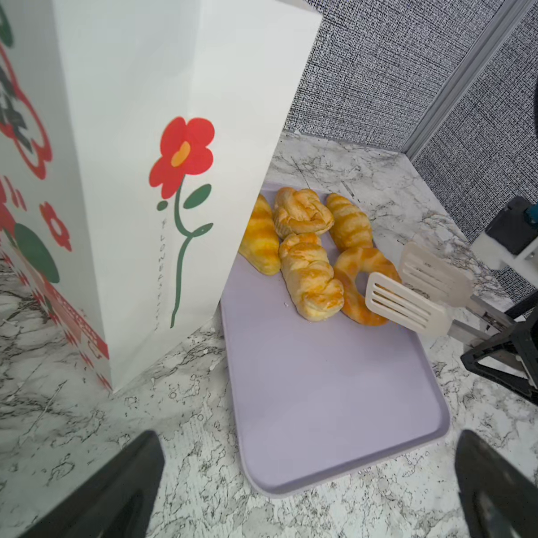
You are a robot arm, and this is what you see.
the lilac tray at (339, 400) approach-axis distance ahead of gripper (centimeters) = 17.9
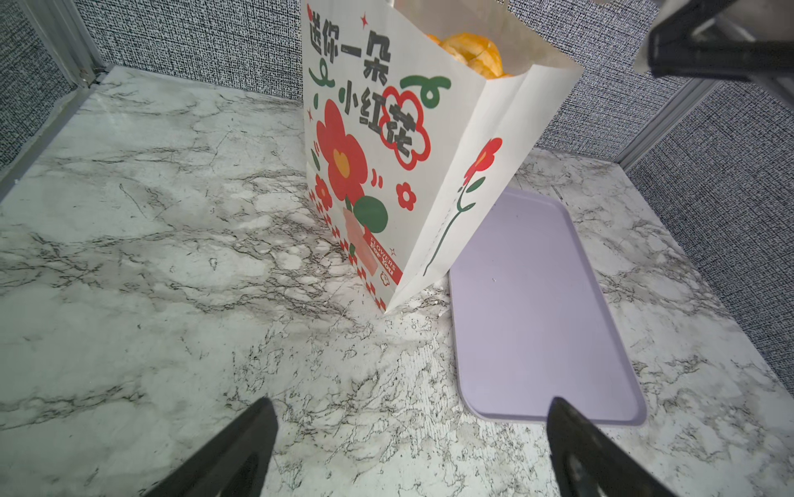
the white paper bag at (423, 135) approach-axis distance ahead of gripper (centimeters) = 13.5
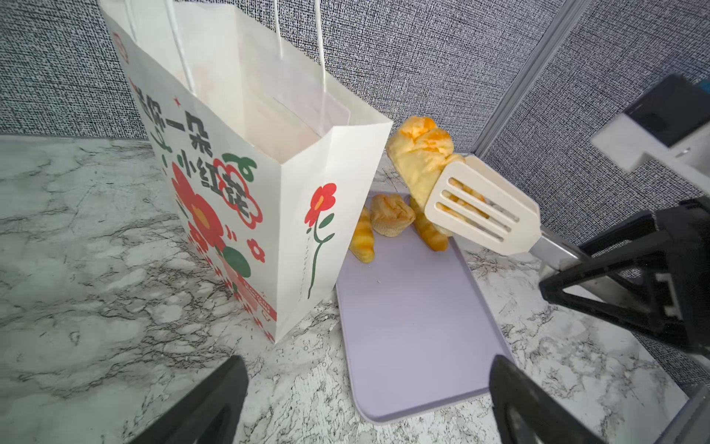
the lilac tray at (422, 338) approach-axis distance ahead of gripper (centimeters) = 20.7
